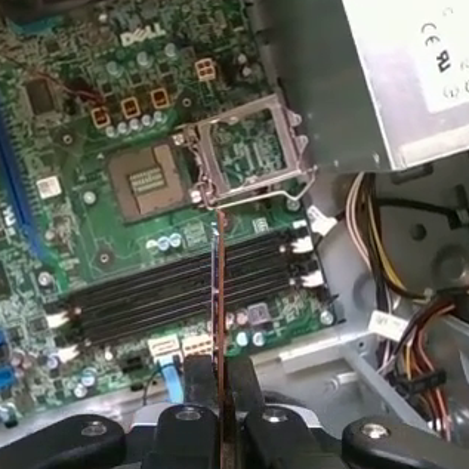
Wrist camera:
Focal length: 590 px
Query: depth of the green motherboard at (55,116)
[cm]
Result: It's 35.0 cm away.
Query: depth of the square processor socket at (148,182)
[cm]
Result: It's 35.0 cm away.
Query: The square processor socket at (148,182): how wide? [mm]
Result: 41 mm
